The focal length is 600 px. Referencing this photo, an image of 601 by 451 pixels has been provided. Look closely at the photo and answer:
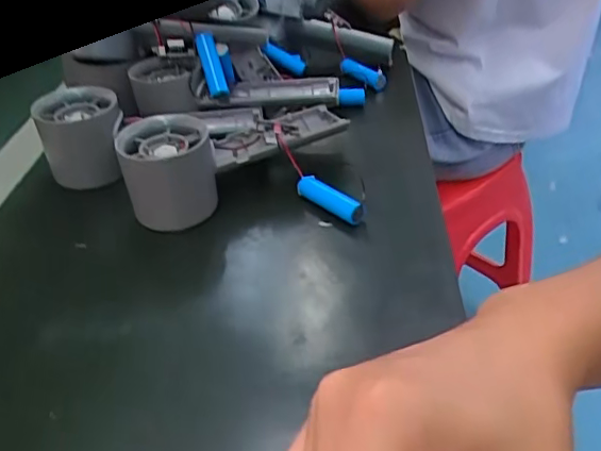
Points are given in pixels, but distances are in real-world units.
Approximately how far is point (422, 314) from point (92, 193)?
0.763 feet

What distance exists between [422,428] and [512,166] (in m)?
0.80

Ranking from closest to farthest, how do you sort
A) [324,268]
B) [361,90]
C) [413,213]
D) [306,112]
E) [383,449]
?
[383,449]
[324,268]
[306,112]
[361,90]
[413,213]

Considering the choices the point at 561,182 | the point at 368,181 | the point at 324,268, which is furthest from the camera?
the point at 561,182

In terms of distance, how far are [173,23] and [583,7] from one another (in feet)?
1.99

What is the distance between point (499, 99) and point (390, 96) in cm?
21.5

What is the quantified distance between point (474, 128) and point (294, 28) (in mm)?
345

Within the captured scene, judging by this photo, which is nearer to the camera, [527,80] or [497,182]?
[527,80]

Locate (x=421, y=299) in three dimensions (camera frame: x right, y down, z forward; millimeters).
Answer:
(64, 39, 320)

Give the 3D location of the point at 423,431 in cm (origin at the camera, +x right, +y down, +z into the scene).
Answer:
(3.7, 6.2, 18.0)

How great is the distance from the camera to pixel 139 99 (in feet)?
1.48

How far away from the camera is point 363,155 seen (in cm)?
67.9

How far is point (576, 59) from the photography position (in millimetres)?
813

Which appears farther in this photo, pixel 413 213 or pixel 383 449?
pixel 413 213

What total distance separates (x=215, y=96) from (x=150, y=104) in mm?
53

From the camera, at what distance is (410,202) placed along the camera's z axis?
0.83 meters

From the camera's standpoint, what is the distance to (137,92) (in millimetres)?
445

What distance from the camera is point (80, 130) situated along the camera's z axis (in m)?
0.37

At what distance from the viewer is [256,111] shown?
1.423ft

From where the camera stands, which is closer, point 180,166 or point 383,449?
point 383,449

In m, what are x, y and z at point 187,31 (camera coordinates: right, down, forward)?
(-0.081, -0.139, 0.432)

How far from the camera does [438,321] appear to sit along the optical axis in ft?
1.02

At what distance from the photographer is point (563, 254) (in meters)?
1.57
